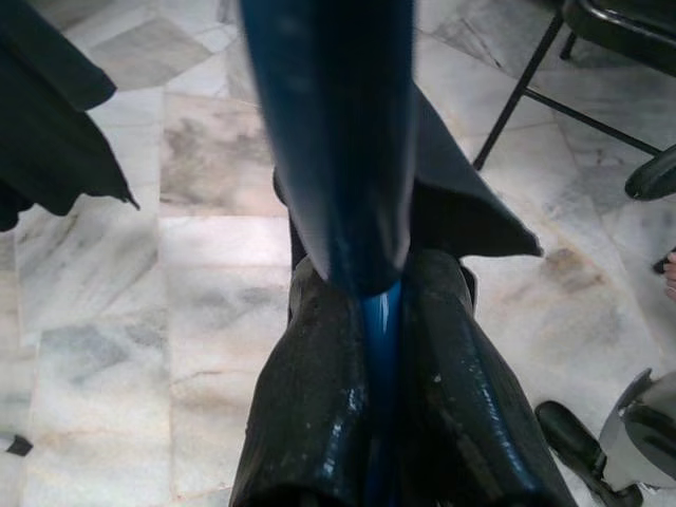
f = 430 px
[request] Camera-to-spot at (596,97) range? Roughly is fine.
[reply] 99 centimeters.
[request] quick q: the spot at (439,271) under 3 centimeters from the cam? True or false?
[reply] false
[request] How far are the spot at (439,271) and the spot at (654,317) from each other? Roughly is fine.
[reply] Around 92 centimeters, point to point.
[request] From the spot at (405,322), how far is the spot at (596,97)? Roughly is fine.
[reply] approx 115 centimeters
